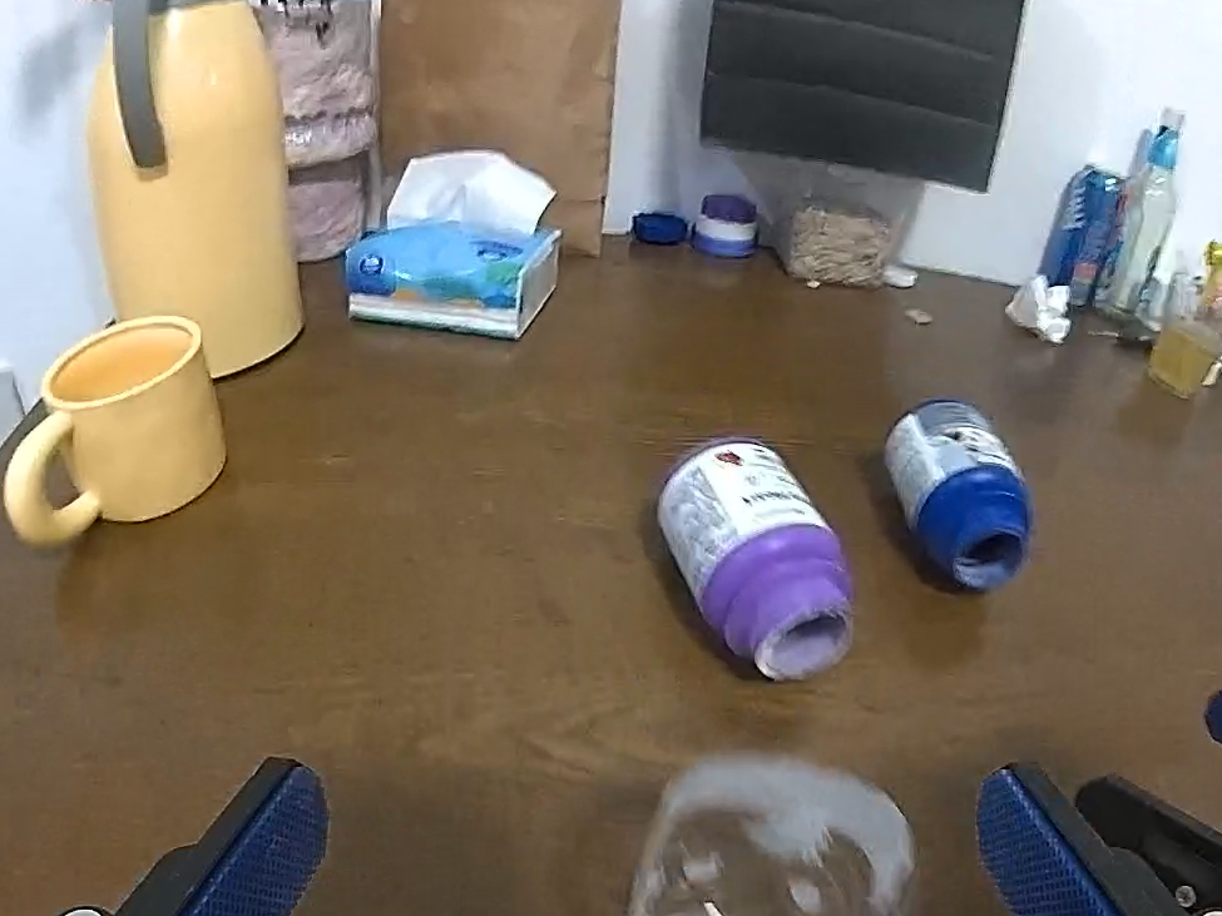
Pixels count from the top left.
Operator: Looking at a see-through print of this image from behind, is the blue bottle located at x=956, y=483 to the right or left of the yellow mug?
Robot: left
Operator: To centre the yellow mug in a zoomed-in view, which direction should the image itself be dragged, right or left?
Robot: right
Operator: Scanning the photo from its right edge to its left, does the centre come before or after the blue bottle located at x=956, y=483?
Robot: after
